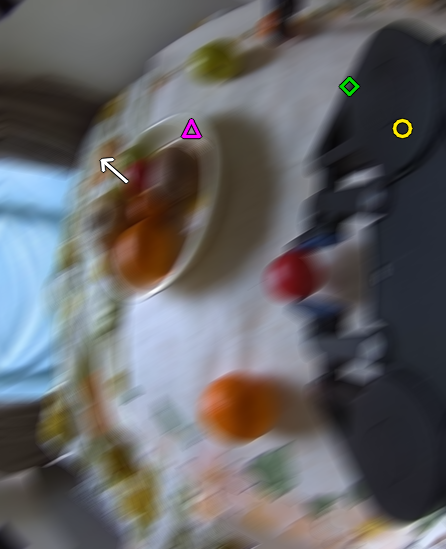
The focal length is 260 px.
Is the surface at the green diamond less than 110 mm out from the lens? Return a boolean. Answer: true
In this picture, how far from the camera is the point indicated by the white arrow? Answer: about 753 mm
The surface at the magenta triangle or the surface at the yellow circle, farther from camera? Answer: the surface at the magenta triangle
